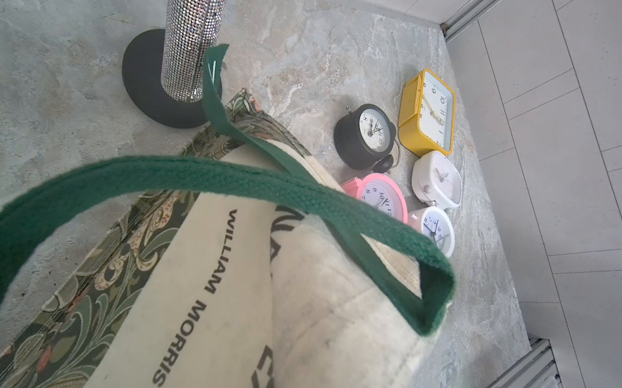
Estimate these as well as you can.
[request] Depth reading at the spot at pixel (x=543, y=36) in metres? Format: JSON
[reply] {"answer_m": 0.640}
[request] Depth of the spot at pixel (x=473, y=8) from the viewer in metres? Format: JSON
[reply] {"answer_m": 0.716}
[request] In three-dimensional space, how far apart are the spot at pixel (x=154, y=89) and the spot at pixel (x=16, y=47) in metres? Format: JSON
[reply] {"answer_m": 0.124}
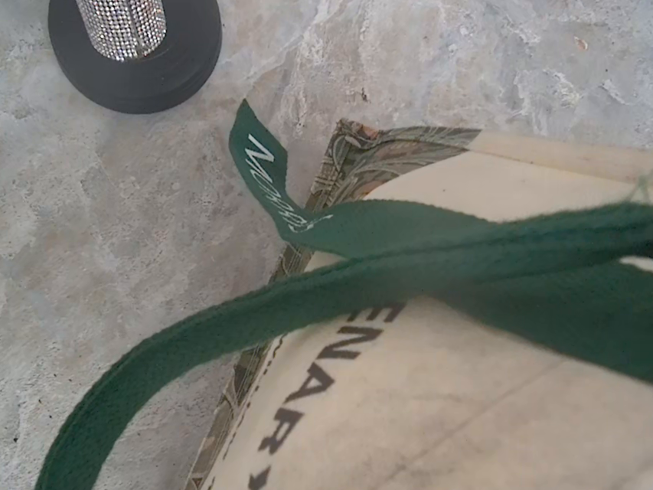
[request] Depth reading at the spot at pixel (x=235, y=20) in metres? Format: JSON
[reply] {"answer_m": 0.374}
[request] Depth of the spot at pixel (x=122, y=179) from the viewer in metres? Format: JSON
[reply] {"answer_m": 0.332}
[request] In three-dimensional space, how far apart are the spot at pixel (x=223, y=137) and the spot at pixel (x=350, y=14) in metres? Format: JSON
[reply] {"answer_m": 0.128}
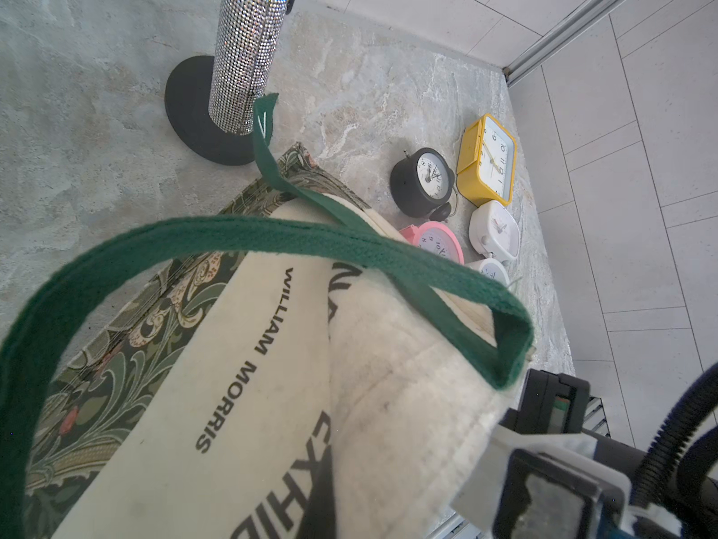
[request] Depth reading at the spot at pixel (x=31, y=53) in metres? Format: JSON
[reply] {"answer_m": 0.254}
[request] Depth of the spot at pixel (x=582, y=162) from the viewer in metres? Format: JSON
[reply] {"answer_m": 0.653}
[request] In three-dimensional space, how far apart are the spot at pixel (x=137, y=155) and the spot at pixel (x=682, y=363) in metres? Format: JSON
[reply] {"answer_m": 0.875}
